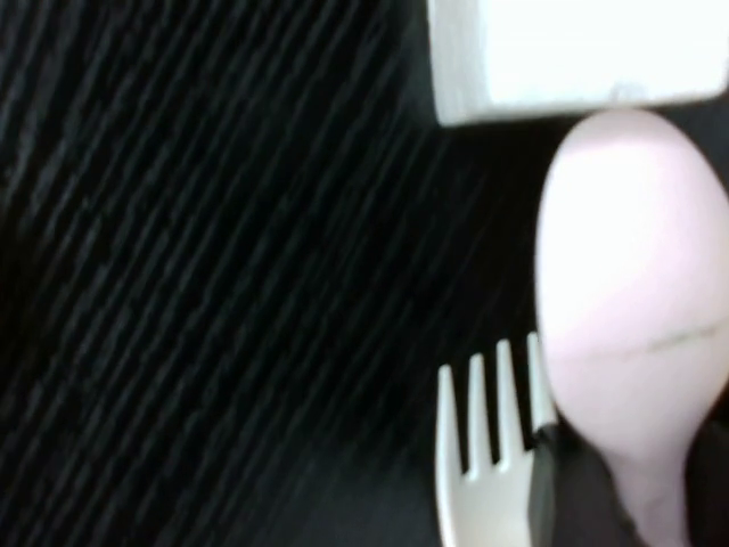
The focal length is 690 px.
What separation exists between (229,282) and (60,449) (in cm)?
4.1

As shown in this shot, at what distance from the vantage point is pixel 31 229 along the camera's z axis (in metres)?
0.110

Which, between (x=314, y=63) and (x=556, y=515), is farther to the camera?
(x=314, y=63)

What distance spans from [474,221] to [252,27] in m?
0.047

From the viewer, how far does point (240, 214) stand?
113mm

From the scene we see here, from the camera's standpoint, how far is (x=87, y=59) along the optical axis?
105 mm

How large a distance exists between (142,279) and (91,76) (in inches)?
1.26

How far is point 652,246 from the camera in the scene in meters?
0.100

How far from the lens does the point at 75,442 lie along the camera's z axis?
0.119 meters

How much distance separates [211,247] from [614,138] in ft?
0.212

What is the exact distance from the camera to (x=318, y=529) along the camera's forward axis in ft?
0.416

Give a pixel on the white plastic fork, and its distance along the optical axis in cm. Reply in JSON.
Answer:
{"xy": [485, 457], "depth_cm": 11.7}

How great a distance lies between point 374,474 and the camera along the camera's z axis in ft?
0.411

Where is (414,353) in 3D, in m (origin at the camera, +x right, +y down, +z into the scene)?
(0.009, 0.011, 0.121)

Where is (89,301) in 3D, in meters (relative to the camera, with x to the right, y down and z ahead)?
(-0.044, 0.002, 0.113)

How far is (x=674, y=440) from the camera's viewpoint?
0.106 metres

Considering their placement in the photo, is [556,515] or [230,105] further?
[230,105]
